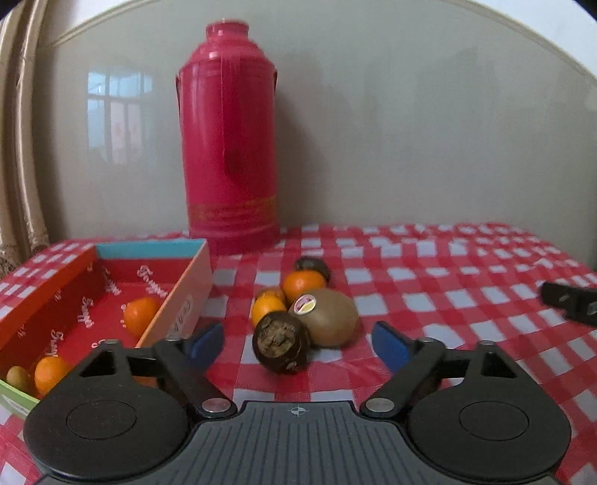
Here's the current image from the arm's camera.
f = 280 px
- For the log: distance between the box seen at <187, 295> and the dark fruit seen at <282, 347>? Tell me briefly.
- Somewhere around 9.8 centimeters.
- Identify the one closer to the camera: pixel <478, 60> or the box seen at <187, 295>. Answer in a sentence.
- The box seen at <187, 295> sits closer.
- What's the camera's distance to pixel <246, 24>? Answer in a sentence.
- It's about 31.0 centimeters away.
